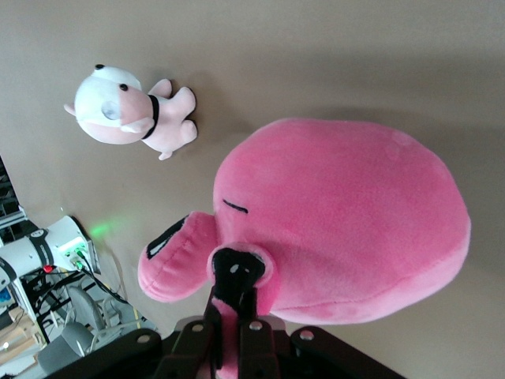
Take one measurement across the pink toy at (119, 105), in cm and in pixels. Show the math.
True span: about 18.5 cm
Edge pixels: (77, 93), (196, 129)
Span in the image = sqrt((196 - 77)^2 + (129 - 93)^2) = 124 px
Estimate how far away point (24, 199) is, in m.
1.466
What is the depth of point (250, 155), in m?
0.208
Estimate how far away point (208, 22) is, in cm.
44.6
